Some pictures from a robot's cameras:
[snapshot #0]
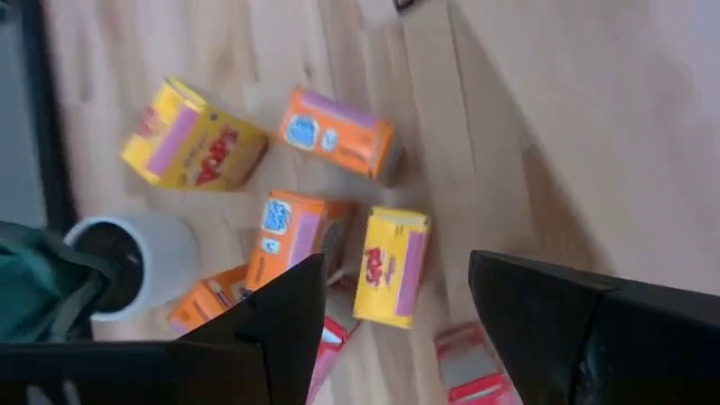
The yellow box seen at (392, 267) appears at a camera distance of 0.231 m.
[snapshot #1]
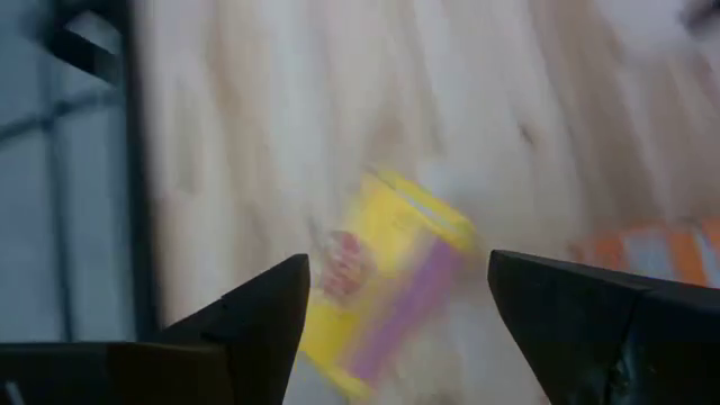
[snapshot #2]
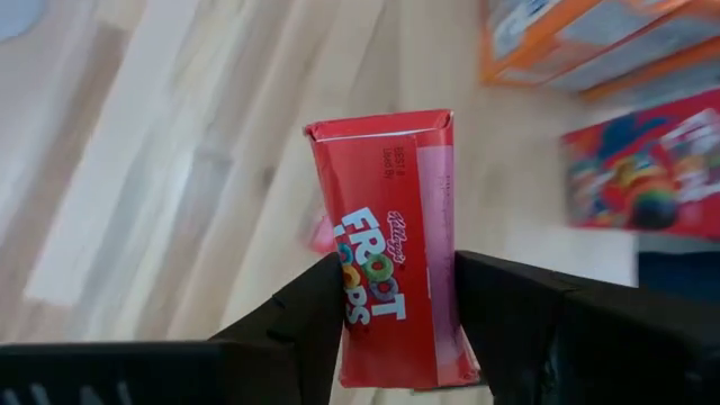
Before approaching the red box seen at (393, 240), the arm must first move 0.002 m to the left and 0.015 m up.
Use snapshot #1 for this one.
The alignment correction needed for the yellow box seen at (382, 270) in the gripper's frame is 0.004 m to the left and 0.004 m down.
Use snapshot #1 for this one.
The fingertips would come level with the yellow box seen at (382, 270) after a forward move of 0.006 m.
